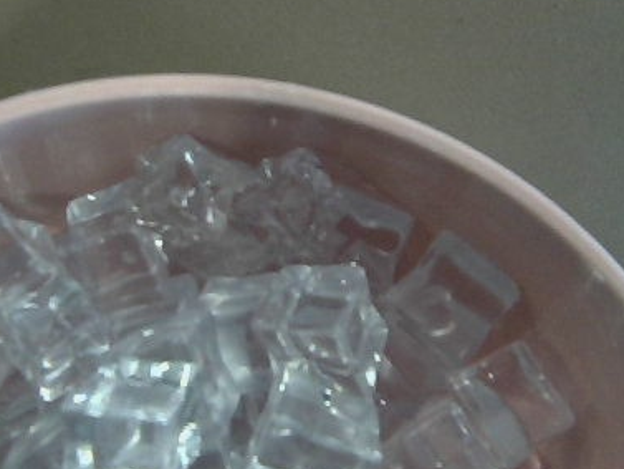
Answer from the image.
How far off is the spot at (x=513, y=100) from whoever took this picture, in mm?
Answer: About 223mm.
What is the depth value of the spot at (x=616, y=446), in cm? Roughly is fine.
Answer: It's about 17cm away.
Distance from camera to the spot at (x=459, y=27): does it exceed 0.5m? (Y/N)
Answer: N
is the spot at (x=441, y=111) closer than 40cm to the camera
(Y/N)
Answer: Y
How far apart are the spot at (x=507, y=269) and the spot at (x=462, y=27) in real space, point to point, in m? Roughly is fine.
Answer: About 0.08m apart.
